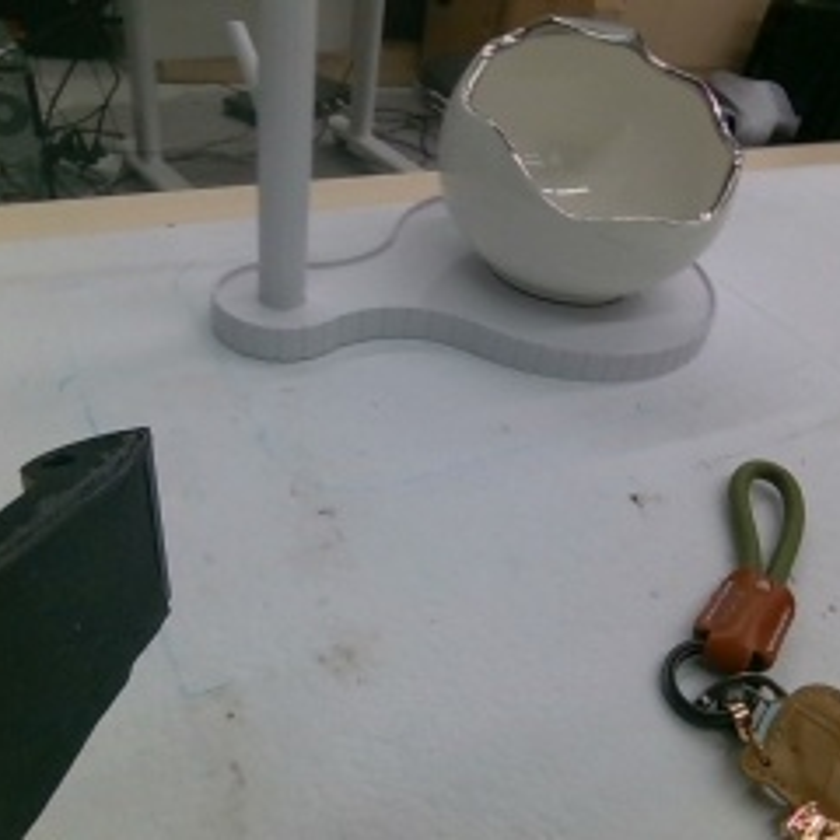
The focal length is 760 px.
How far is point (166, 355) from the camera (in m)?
0.307
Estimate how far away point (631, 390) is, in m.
0.339
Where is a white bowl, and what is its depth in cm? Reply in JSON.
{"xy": [589, 159], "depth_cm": 39.5}
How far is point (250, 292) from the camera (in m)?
0.328
